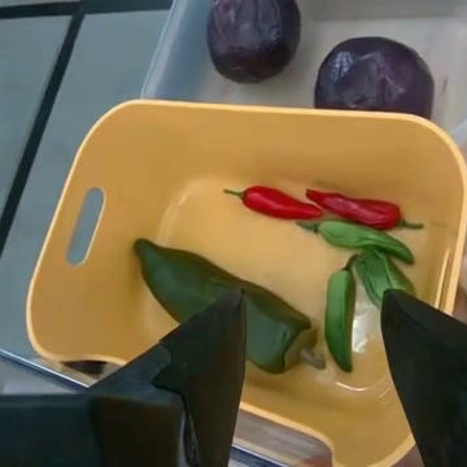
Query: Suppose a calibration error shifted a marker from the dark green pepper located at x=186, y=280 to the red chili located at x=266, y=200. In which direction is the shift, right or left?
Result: right
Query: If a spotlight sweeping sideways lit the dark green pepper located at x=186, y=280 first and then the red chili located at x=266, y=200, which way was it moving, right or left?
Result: right
